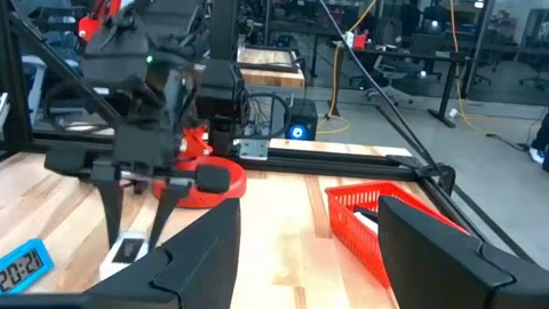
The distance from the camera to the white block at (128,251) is 38 centimeters.
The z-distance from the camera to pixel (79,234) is 46 centimeters.
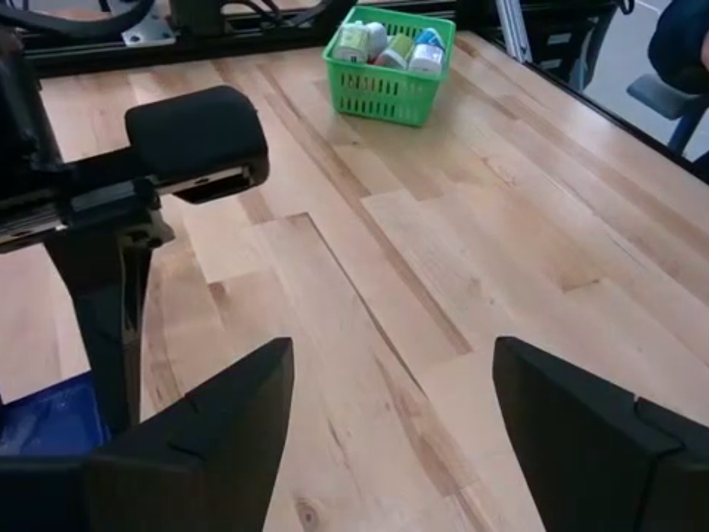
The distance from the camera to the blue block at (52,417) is 15 centimeters.
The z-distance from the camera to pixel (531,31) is 70 centimeters.
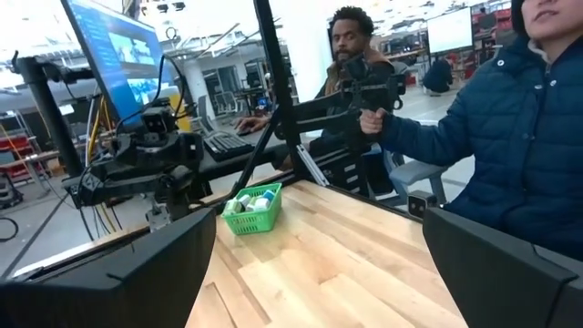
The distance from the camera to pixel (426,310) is 36 centimeters.
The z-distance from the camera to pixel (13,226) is 377 centimeters.
